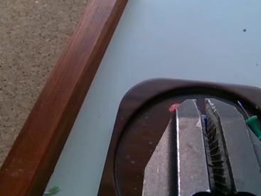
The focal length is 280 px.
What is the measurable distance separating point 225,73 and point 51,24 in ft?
0.394

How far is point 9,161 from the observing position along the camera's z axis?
5.54 inches

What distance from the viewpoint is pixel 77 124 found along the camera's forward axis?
16.0cm

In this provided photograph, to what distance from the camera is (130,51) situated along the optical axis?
18.2cm

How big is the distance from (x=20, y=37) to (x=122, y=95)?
8.1 cm

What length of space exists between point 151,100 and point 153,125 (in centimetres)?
1.5

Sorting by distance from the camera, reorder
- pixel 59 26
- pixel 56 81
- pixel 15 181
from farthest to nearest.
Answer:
pixel 59 26 > pixel 56 81 > pixel 15 181

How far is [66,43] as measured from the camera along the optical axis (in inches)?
7.22

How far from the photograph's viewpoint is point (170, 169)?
6.5 cm

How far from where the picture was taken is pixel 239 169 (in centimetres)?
6.2

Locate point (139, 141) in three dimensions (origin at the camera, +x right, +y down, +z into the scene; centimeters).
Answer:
(0.5, 2.2, 14.1)

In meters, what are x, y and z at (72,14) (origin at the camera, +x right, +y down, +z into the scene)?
(-0.040, -0.058, 0.198)

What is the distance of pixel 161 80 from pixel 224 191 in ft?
0.340

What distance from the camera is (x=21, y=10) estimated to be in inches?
8.10

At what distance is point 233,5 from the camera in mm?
197

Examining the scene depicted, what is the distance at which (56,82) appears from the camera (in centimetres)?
16.4

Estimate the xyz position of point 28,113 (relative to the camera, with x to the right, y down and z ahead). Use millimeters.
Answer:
(-54, 8, 157)

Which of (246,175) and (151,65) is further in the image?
(151,65)

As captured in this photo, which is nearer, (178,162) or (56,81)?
(178,162)

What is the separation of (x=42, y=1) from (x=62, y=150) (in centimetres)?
11.7

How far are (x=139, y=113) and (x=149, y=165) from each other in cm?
8.2

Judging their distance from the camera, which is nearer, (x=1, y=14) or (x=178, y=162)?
(x=178, y=162)

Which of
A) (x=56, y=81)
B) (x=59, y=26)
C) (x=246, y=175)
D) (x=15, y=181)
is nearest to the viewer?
(x=246, y=175)
